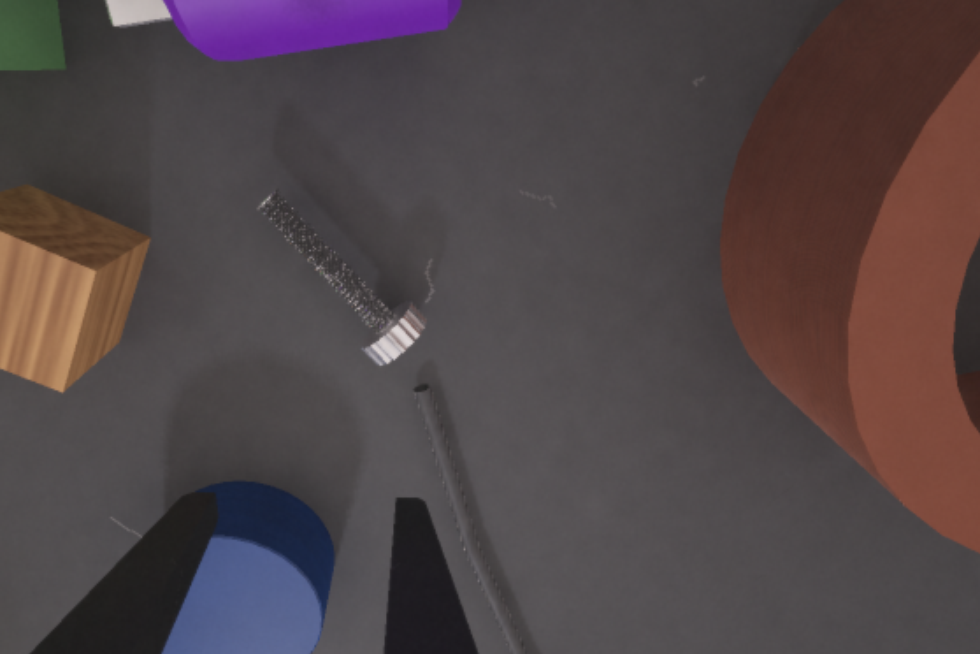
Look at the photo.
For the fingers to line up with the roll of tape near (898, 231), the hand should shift 8 cm right.
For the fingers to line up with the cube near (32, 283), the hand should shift 5 cm left.
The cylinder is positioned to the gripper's left.
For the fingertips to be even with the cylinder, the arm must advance 5 cm.
